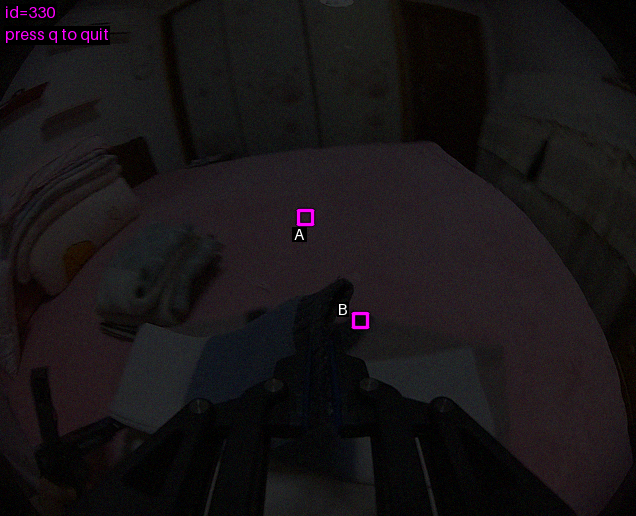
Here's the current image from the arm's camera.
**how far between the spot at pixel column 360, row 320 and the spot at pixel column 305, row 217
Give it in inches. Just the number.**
13.6

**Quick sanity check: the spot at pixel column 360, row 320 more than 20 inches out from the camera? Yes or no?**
no

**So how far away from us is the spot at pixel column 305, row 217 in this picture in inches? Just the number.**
23.0

